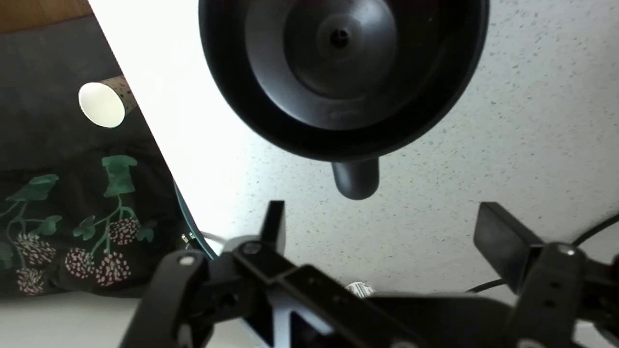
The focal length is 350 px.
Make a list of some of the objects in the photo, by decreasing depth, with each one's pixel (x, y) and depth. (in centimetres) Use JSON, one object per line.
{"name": "black floral fabric bag", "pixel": [102, 222], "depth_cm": 74.3}
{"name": "paper cup", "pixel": [106, 103], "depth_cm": 66.9}
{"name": "black pan", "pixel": [348, 84], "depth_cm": 17.1}

